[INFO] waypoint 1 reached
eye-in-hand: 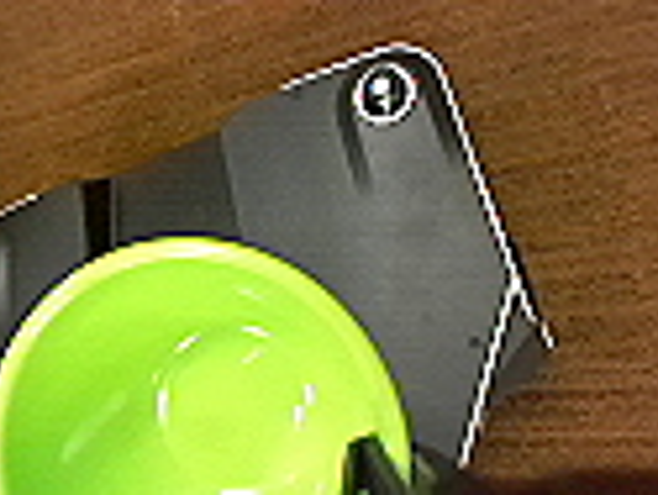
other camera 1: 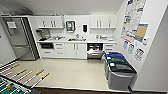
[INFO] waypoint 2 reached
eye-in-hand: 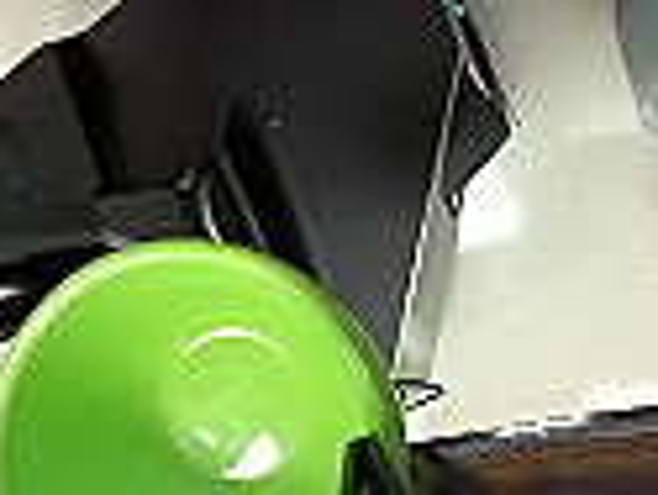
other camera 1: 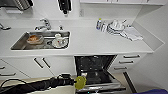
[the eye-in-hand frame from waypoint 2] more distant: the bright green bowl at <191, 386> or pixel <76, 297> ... the bright green bowl at <191, 386>
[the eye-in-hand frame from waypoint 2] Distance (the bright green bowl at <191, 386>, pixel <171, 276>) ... 1.9 inches
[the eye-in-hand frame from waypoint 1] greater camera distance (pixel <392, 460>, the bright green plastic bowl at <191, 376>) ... the bright green plastic bowl at <191, 376>
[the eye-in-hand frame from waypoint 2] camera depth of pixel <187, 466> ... 6.8 inches
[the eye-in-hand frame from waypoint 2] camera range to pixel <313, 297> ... 6.3 inches
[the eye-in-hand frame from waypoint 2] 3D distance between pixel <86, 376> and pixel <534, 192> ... 25.1 inches
